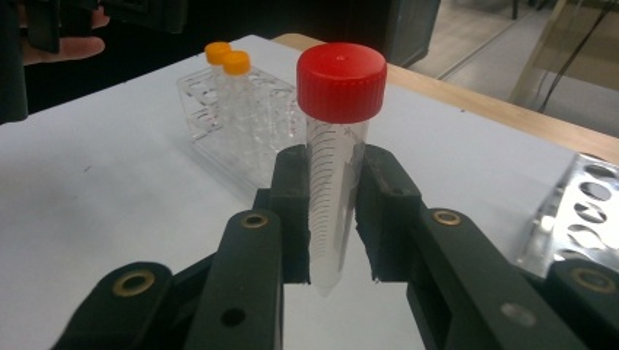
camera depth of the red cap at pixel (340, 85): 0.063 m
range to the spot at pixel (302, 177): 0.082 m
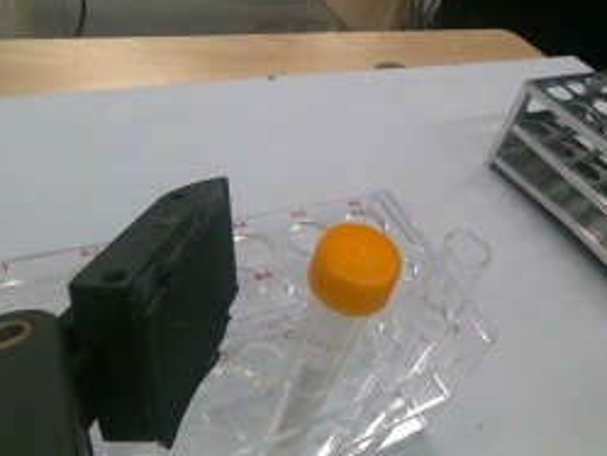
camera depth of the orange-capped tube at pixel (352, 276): 0.120 m
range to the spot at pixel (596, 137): 0.299 m
